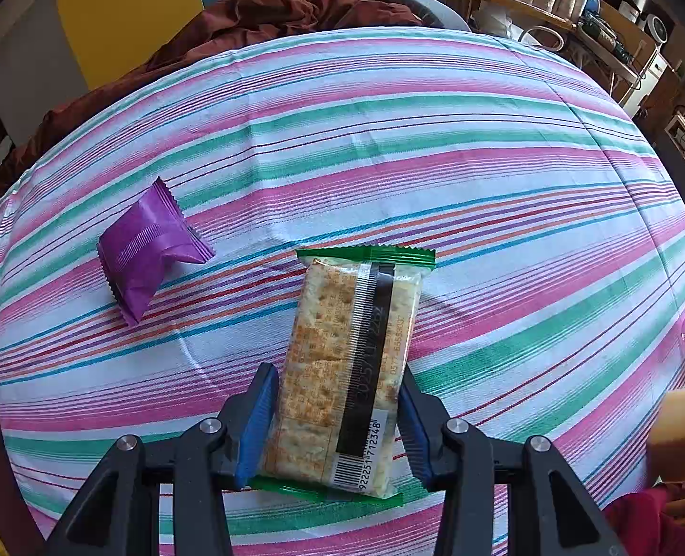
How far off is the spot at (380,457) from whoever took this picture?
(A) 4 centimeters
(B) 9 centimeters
B
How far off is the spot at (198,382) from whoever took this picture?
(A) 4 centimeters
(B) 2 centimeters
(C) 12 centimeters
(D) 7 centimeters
C
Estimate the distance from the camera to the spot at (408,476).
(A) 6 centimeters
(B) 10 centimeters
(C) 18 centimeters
B
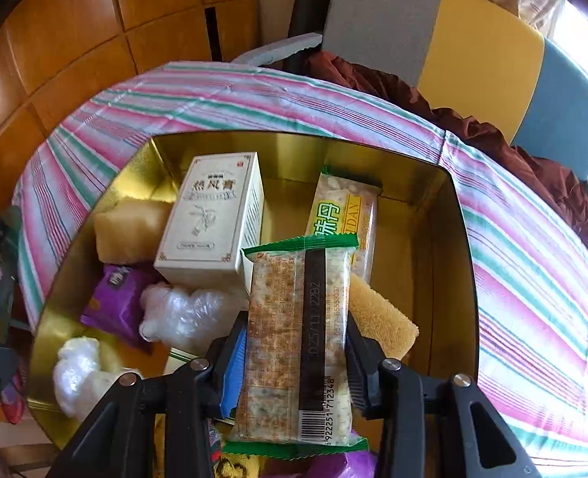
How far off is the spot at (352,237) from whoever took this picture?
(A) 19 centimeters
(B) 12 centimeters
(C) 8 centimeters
B
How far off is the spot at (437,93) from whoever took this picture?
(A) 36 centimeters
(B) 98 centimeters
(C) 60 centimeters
C
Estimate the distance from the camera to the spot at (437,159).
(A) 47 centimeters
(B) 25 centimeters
B
